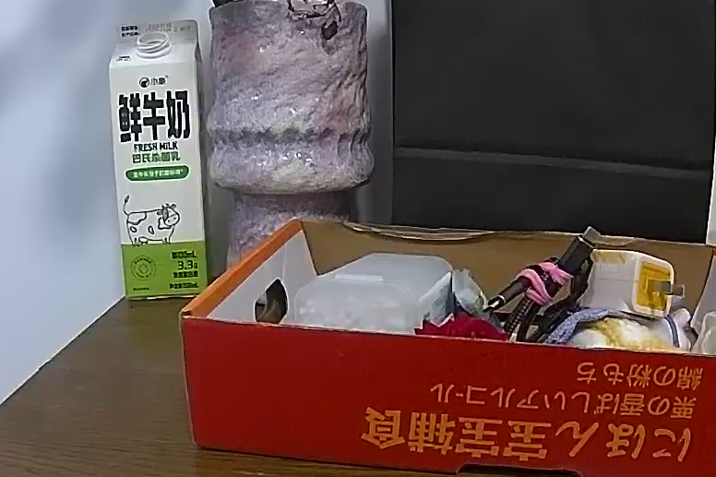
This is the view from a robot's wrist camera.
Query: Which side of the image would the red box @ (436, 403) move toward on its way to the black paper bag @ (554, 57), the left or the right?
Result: right
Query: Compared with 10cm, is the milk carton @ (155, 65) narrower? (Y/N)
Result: Y
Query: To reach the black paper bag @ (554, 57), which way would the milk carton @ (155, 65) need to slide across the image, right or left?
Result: right
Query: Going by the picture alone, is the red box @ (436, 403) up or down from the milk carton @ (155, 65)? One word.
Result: down
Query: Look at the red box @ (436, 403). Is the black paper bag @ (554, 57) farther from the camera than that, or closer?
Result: farther
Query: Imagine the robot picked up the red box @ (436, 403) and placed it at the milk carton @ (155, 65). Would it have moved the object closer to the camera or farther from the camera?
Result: farther
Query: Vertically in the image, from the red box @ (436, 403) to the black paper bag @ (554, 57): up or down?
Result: up
